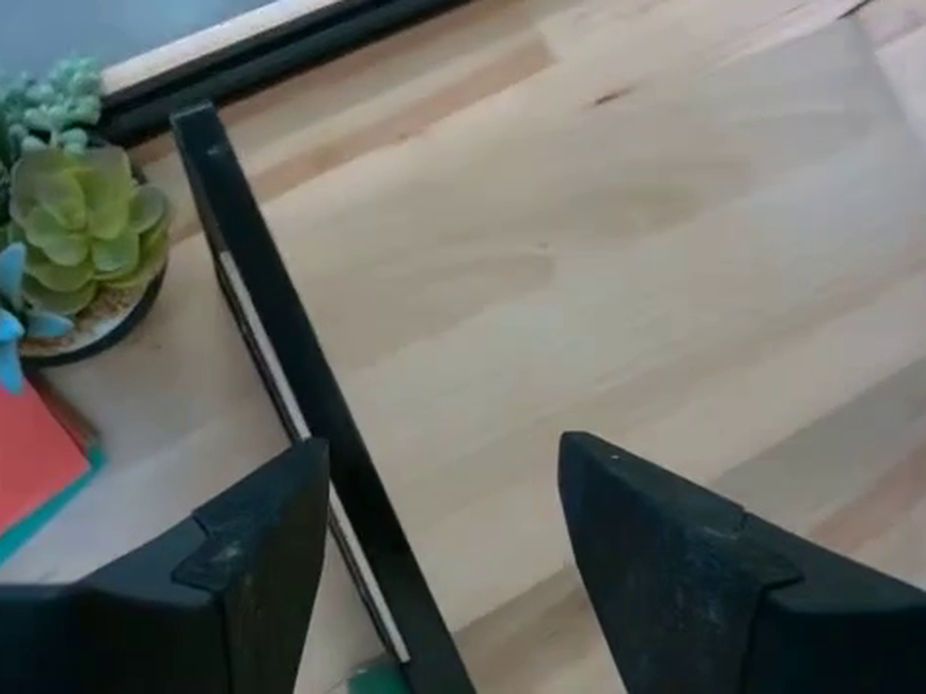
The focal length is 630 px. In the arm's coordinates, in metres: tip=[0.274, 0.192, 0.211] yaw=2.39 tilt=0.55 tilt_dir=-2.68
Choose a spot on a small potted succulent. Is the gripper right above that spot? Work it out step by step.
Small potted succulent: pixel (0, 219)
Going straight down, the gripper lands at: (313, 455)
Offset right in the image ~ -0.124 m
Offset up in the image ~ 0.086 m
Image right, in the arm's axes = (cos(yaw), sin(yaw)) = (cos(2.39), sin(2.39)) = (-0.731, 0.683)
Image up, in the arm's axes = (-sin(yaw), cos(yaw)) = (-0.683, -0.731)
Move = offset right * image right + offset up * image up = -0.124 * (-0.731, 0.683) + 0.086 * (-0.683, -0.731) = (0.032, -0.148) m
New position = tip + move = (0.274, 0.192) + (0.032, -0.148) = (0.306, 0.044) m
Length of the move = sqrt(0.032**2 + (-0.148)**2) = 0.151 m
Lined up (within 0.02 m)? 0.151 >= 0.02, so no
